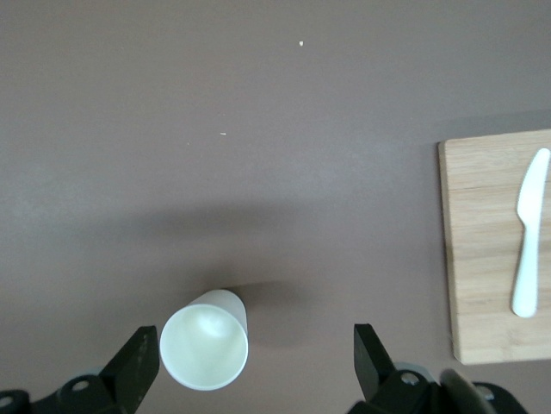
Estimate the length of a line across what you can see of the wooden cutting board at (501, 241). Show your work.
Actual size ≈ 23.6 cm
Opposite edges: (494, 136), (509, 360)
Apparent size = √((509 − 494)² + (360 − 136)²) = 225 px
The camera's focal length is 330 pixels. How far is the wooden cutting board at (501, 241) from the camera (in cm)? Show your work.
Depth = focal length × actual size ÷ apparent size = 330 × 23.6 ÷ 225 = 34.6 cm
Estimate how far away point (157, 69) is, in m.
0.356
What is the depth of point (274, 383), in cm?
36.8
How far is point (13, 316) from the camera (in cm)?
37.1
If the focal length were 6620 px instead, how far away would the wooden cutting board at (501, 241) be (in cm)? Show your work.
Depth = focal length × actual size ÷ apparent size = 6620 × 23.6 ÷ 225 = 694.4 cm
